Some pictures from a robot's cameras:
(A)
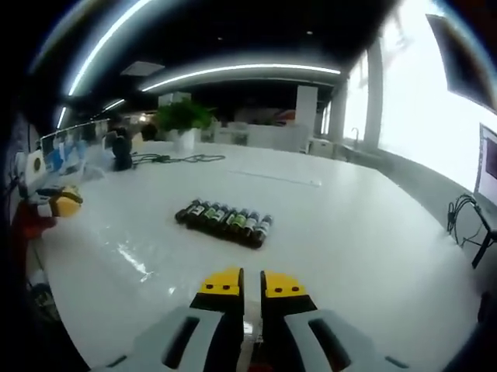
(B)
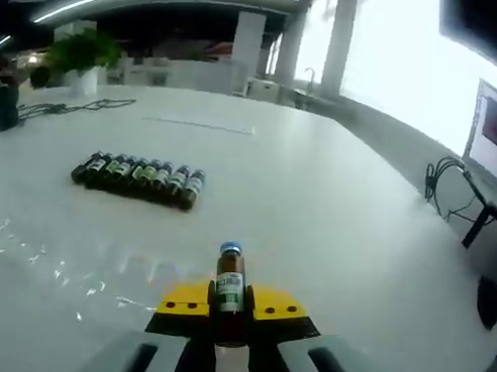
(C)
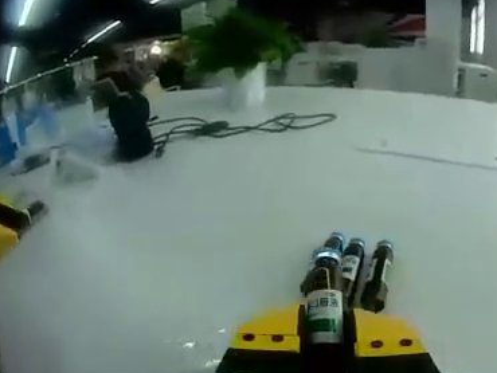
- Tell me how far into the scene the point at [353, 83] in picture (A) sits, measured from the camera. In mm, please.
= 2645
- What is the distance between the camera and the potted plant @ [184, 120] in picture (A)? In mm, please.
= 788
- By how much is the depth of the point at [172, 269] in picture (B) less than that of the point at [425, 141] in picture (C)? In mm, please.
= 273
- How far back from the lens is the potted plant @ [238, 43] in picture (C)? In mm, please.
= 752
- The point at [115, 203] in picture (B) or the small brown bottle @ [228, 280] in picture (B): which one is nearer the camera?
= small brown bottle @ [228, 280] in picture (B)
